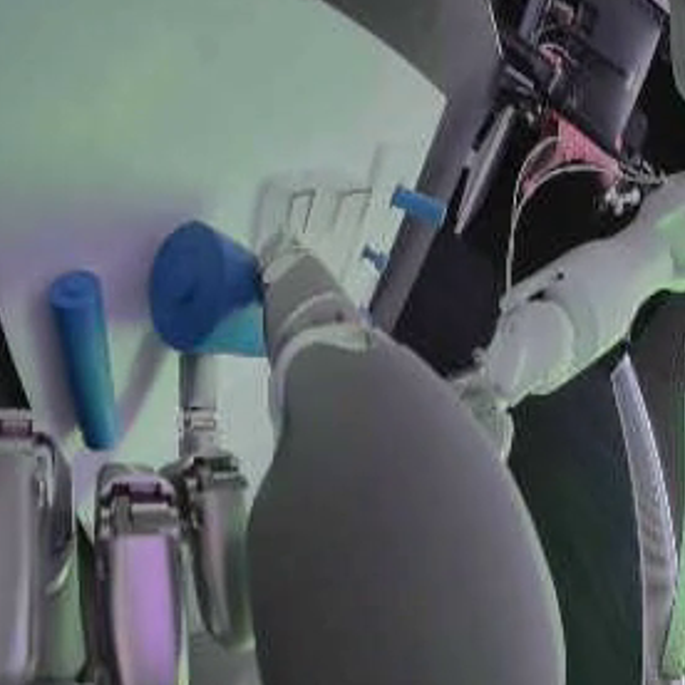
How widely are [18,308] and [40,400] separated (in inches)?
1.13

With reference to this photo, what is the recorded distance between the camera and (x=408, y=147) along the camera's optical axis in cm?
28.2

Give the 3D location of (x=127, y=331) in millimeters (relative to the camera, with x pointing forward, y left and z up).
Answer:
(101, 74, 6)

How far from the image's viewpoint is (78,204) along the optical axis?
6.7cm

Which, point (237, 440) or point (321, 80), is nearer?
point (321, 80)

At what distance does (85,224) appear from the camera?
0.07 m

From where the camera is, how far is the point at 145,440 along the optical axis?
0.444ft

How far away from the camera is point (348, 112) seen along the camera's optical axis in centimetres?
17.1

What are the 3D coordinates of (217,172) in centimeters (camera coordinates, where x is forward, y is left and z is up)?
(11.0, 4.2, 5.0)

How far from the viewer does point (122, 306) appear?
95 millimetres

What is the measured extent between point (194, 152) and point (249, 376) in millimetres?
133

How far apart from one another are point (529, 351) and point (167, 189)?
1.341 feet

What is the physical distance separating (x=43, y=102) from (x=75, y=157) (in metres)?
0.01

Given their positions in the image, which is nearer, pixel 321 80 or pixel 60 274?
pixel 60 274

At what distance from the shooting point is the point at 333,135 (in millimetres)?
169

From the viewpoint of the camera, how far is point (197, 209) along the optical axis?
10.9 cm

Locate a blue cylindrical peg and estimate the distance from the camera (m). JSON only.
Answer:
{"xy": [85, 356], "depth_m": 0.070}

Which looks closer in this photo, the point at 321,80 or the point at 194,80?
the point at 194,80
